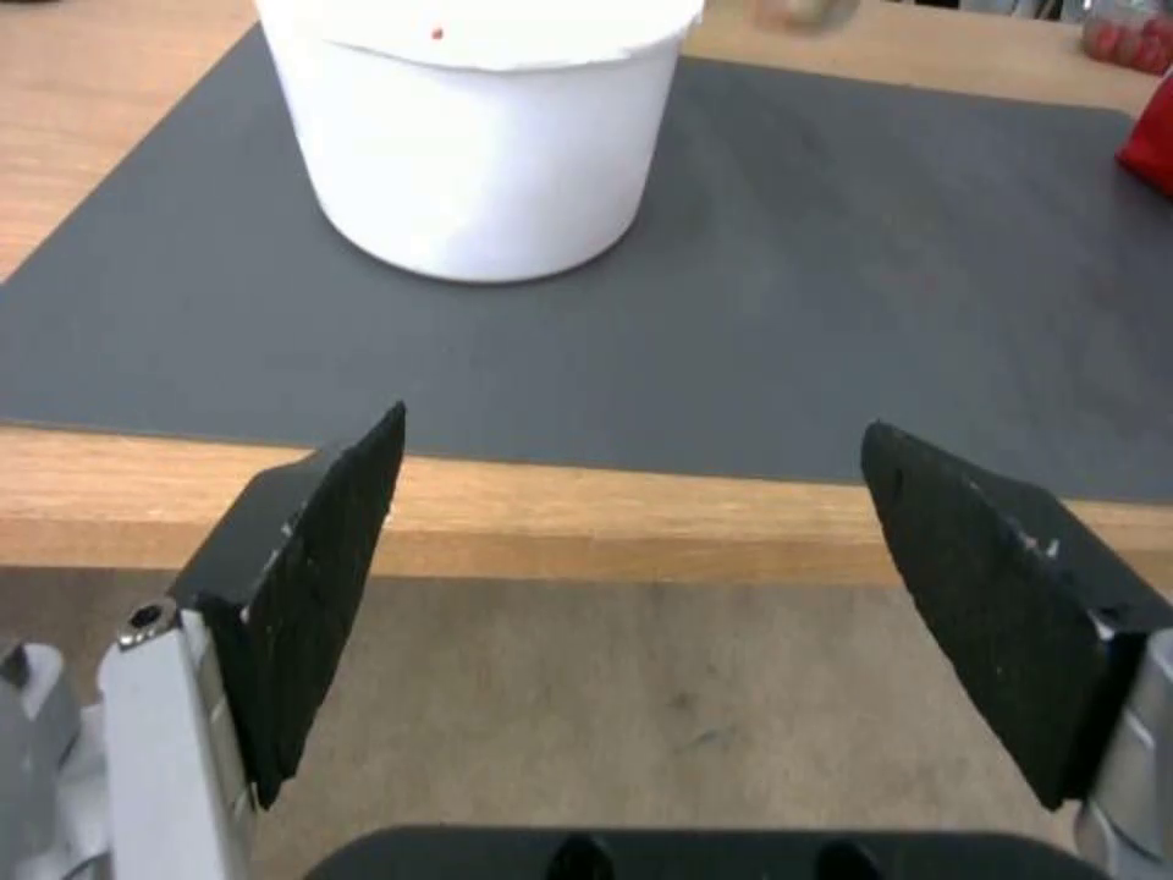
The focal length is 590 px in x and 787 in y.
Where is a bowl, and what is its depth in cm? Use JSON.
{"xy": [478, 148], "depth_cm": 24.0}
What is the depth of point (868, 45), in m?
0.61
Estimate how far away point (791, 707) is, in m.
1.03
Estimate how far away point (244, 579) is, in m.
0.08
